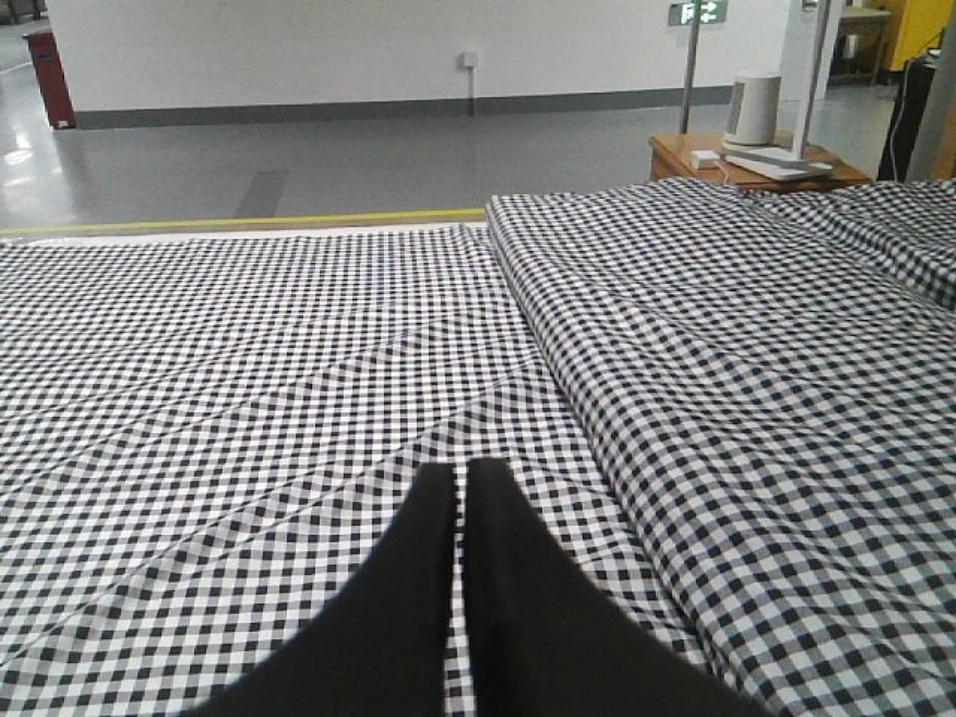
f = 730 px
What is the longest dimension of the white cylinder?
Around 0.18 metres, longest side.
If I'm looking through this camera, how far away is the white cylinder?
Estimated at 1.91 metres.
